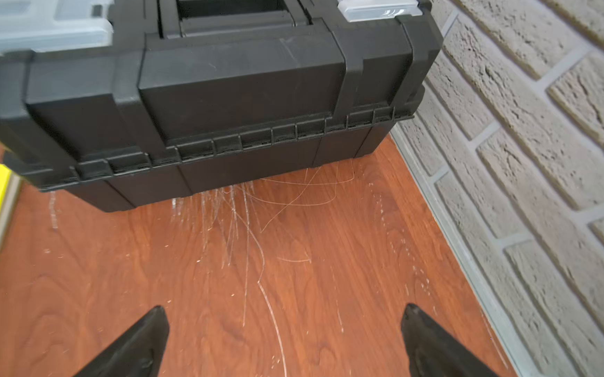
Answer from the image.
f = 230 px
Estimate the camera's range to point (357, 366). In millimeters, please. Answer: 252 millimeters
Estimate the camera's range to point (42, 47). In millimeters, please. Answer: 165 millimeters
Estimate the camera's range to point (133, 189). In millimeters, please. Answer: 251 millimeters
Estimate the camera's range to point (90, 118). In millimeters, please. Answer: 169 millimeters
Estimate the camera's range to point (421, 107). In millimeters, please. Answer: 435 millimeters
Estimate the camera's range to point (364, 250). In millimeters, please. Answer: 314 millimeters
